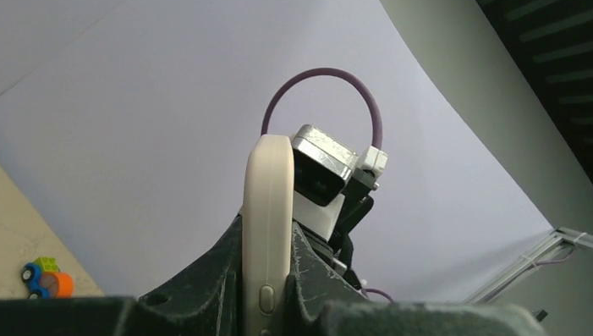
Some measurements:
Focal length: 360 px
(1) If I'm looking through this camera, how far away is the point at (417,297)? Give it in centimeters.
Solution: 87.1 centimeters
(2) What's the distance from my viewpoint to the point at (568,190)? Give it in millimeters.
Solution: 2375 millimeters
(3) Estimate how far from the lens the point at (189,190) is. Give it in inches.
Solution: 32.6 inches
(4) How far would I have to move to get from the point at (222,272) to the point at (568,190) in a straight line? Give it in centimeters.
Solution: 289.6 centimeters
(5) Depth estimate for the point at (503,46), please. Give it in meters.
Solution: 2.293 meters
